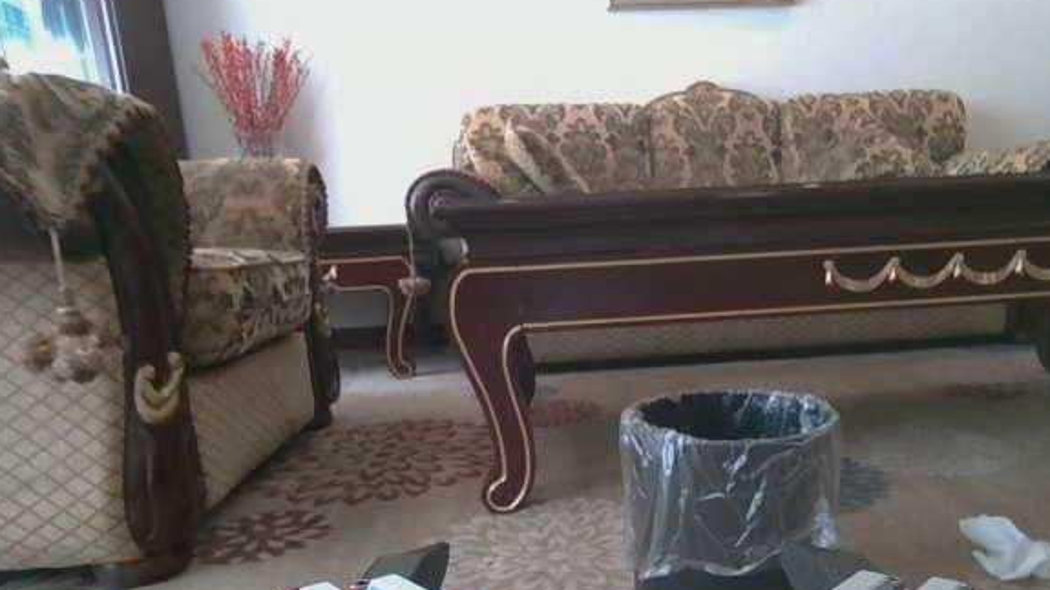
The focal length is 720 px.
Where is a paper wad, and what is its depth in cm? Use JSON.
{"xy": [1007, 547], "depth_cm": 90.9}
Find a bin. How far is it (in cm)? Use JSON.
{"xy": [729, 483], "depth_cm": 67.0}
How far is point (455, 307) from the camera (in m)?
1.140
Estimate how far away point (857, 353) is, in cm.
244.9
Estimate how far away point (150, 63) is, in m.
2.718
